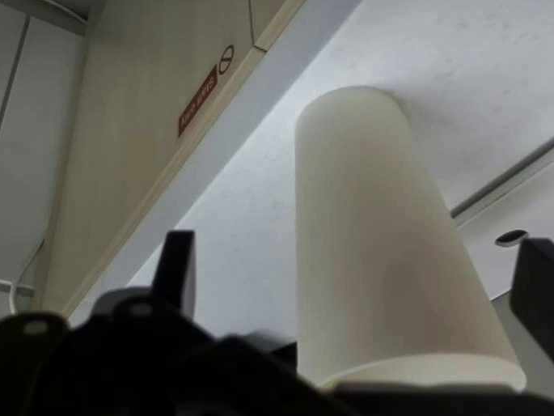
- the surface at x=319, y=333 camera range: 9.1 in
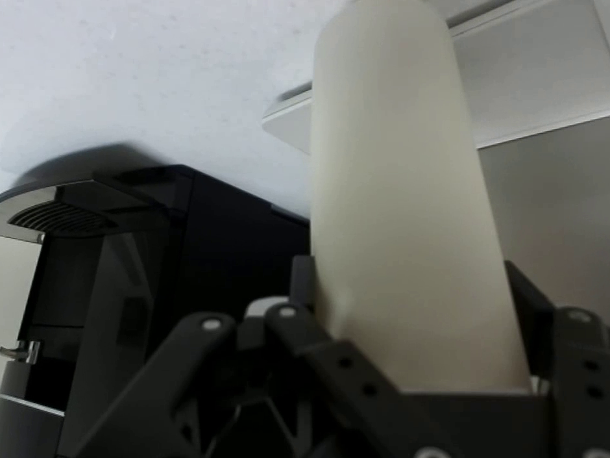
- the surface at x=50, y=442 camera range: 14.7 in
